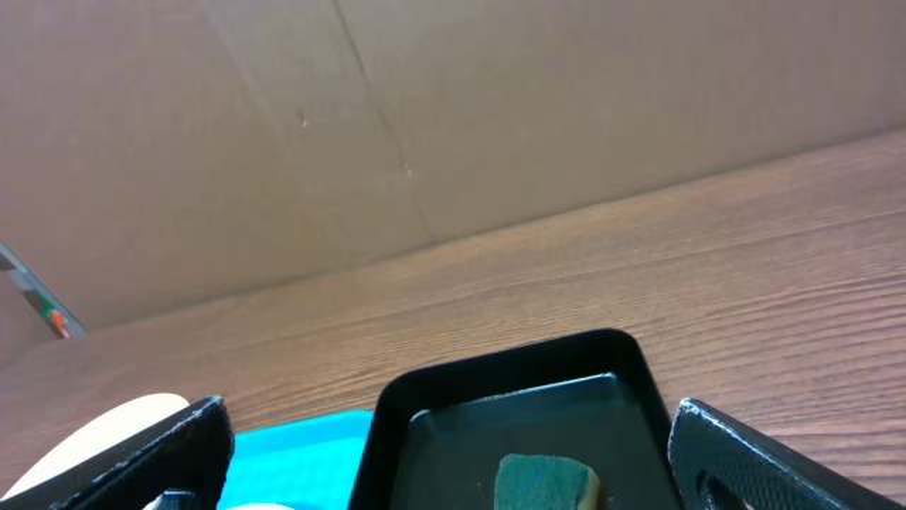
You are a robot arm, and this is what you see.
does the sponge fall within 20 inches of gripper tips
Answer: Yes
